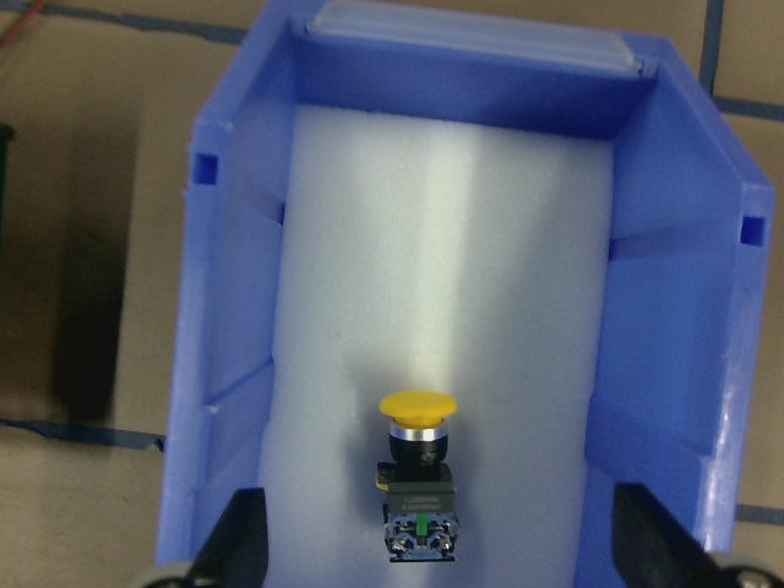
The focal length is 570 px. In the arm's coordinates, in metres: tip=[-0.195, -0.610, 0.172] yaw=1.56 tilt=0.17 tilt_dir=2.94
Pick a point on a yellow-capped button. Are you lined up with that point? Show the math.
Yellow-capped button: at (414, 409)
Where the gripper would land: (412, 424)
Error right in the picture ≈ 0.002 m
Error up in the picture ≈ 0.007 m
Picture right, in the arm's axes = (cos(yaw), sin(yaw)) = (cos(1.56), sin(1.56)) = (0.011, 1.000)
Picture up, in the arm's axes = (-sin(yaw), cos(yaw)) = (-1.000, 0.011)
Move = error right * picture right + error up * picture up = 0.002 * (0.011, 1.000) + 0.007 * (-1.000, 0.011) = (-0.007, 0.002) m
Target = tip + move = (-0.195, -0.610) + (-0.007, 0.002) = (-0.202, -0.608) m
Distance to move = sqrt((-0.007)^2 + 0.002^2) = 0.007 m
Lined up (within 0.02 m)? 0.007 < 0.02, so yes
